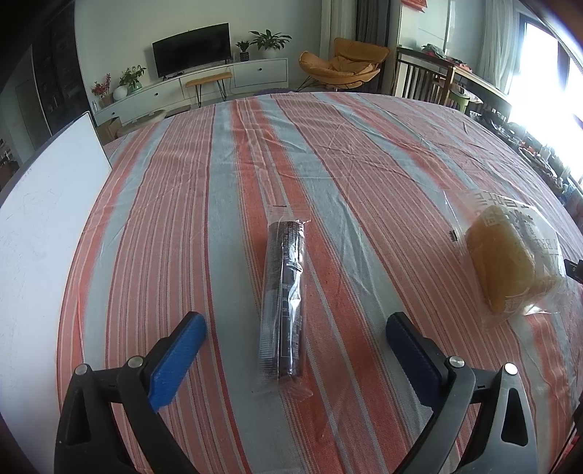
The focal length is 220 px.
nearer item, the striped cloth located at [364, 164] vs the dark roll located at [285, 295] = the dark roll
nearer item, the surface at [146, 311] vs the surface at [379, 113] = the surface at [146, 311]
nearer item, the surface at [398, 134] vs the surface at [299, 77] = the surface at [398, 134]
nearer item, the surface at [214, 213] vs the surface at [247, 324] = the surface at [247, 324]
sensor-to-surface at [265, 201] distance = 16.2 centimetres
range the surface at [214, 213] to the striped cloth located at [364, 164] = 14.2 centimetres
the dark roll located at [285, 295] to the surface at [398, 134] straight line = 27.1 centimetres
